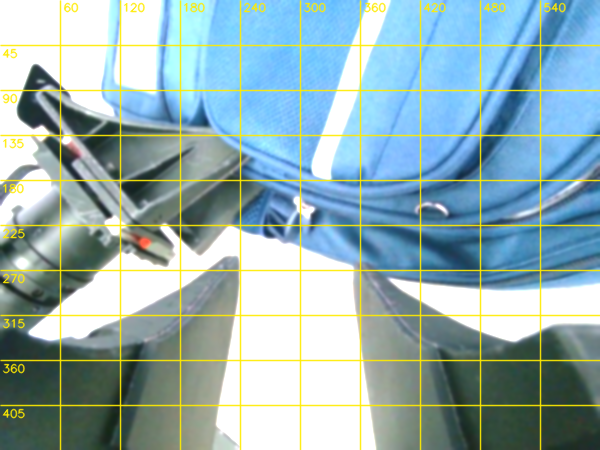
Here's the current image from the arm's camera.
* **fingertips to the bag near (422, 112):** 76 mm
